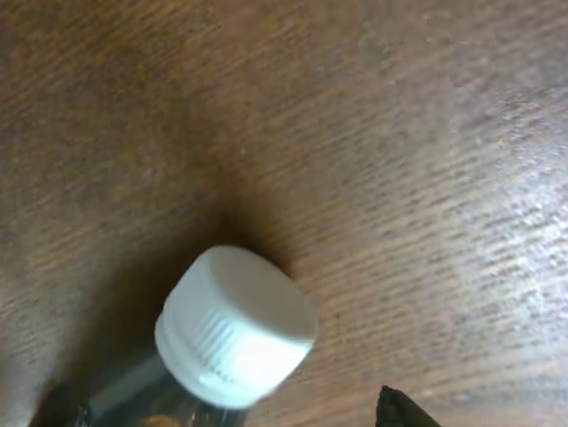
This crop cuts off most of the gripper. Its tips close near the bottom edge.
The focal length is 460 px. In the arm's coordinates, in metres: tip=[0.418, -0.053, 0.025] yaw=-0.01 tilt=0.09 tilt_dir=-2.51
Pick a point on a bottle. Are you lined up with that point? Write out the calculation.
Bottle: pixel (234, 327)
Going straight down, the gripper lands at: (217, 409)
Error right in the picture ~ 0.003 m
Error up in the picture ~ 0.020 m
Picture right, in the arm's axes = (cos(yaw), sin(yaw)) = (cos(-0.01), sin(-0.01)) = (1.000, -0.010)
Picture up, in the arm's axes = (-sin(yaw), cos(yaw)) = (0.010, 1.000)
Move = error right * picture right + error up * picture up = 0.003 * (1.000, -0.010) + 0.020 * (0.010, 1.000) = (0.003, 0.020) m
Target = tip + move = (0.418, -0.053) + (0.003, 0.020) = (0.421, -0.033) m
Distance to move = sqrt(0.003**2 + 0.020**2) = 0.02022 m
Lined up (within 0.02 m)? 0.02022 >= 0.02, so no
